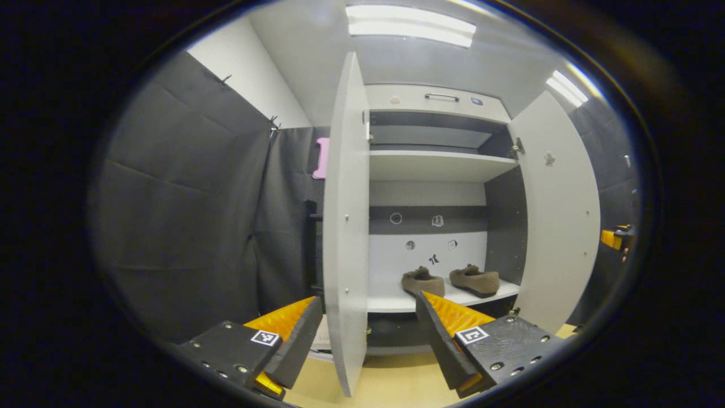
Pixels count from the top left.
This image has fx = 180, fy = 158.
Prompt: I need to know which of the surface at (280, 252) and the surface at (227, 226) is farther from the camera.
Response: The surface at (280, 252).

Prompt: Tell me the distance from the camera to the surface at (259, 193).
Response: 113.5 centimetres.

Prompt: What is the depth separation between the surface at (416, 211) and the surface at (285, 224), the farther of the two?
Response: 40.2 centimetres.

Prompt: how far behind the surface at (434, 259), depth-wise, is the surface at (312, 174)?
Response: 57.5 centimetres.

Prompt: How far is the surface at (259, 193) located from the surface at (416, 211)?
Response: 104.9 centimetres.

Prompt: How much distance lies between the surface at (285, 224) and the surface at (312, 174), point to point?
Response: 45.2 centimetres.

